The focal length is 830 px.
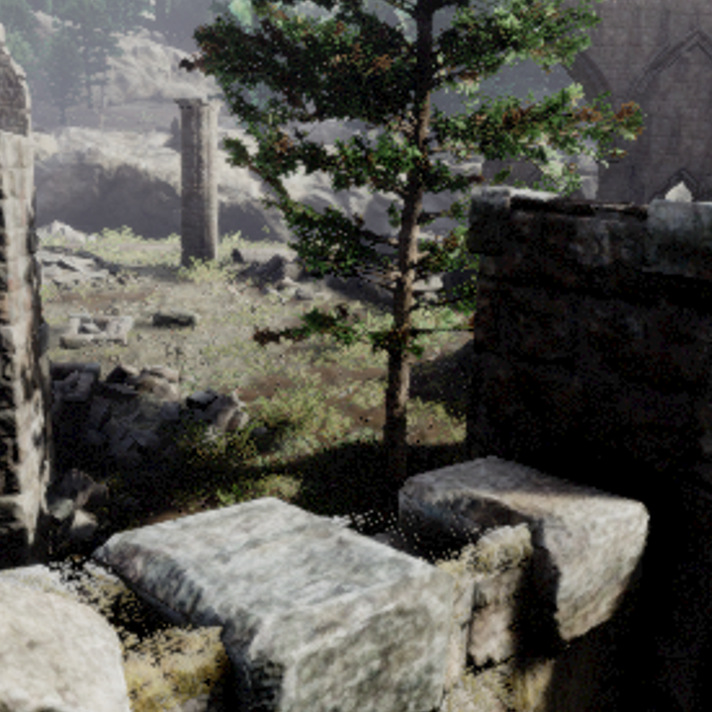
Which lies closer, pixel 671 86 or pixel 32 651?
pixel 32 651

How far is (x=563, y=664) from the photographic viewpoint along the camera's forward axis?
9.78 ft

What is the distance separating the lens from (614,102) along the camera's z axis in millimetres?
23405

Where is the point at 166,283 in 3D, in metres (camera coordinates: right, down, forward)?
(-5.05, -1.98, 24.27)

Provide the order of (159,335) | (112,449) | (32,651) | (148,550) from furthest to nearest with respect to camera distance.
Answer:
(159,335)
(112,449)
(148,550)
(32,651)

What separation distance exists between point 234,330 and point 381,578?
19002mm

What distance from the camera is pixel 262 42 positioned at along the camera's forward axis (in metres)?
13.2

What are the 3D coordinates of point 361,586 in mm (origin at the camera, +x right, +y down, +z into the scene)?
(25, 591, 2127)

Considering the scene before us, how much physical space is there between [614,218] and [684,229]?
1.06 ft

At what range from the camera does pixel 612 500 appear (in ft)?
9.97

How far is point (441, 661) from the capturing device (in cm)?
226

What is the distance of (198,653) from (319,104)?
37.0ft

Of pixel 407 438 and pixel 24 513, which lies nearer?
pixel 24 513

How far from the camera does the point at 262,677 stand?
1.87 meters

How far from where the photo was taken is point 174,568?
2.20m

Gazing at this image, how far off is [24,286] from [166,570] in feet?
29.2

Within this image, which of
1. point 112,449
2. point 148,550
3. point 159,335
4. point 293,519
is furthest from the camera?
point 159,335

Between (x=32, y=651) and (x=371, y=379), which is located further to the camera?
(x=371, y=379)

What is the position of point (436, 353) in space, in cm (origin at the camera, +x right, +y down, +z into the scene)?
(201, -4, 1972)

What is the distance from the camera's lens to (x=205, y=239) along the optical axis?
25.5 metres

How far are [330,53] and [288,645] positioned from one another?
904 centimetres

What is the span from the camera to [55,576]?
2196mm

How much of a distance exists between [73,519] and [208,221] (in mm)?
14351
